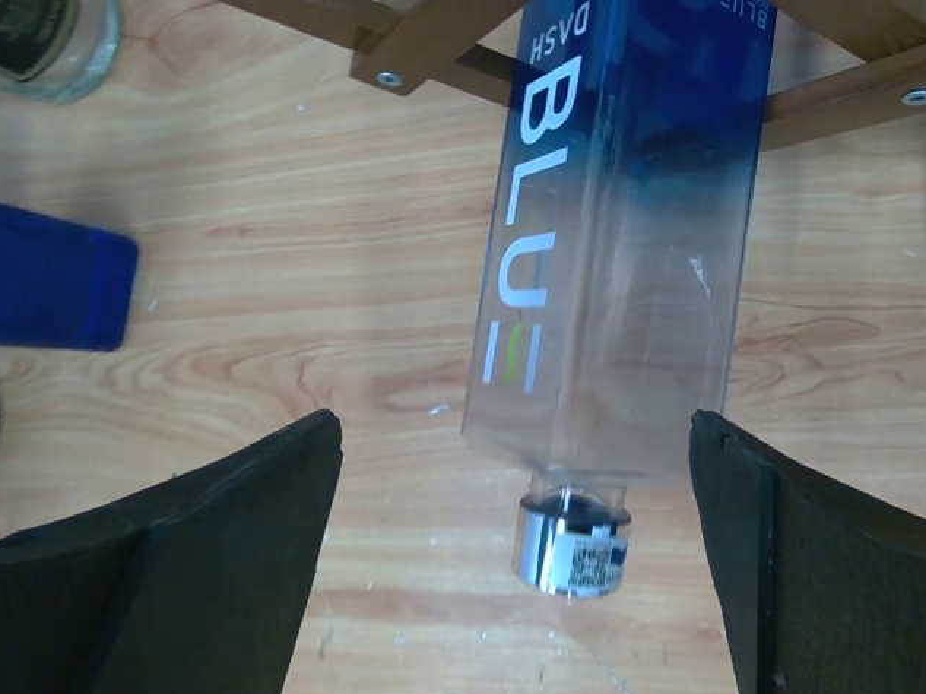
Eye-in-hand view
> How far does the hand have to reach forward to get level with the blue bottle seen at (31, 273) in mm? Format: JSON
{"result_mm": 116}
> What's the horizontal offset of the blue bottle seen at (31, 273) from the tool tip in this view in mm? Format: JSON Use signs: + is right.
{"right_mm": -214}
> In the direction the gripper is pointing, how far off is the wine bottle seen at (31, 44) in mm? Format: JSON
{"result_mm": 217}
> Looking at the gripper, is the wine bottle seen at (31, 44) off to its left or its right? Format: JSON
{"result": "left"}
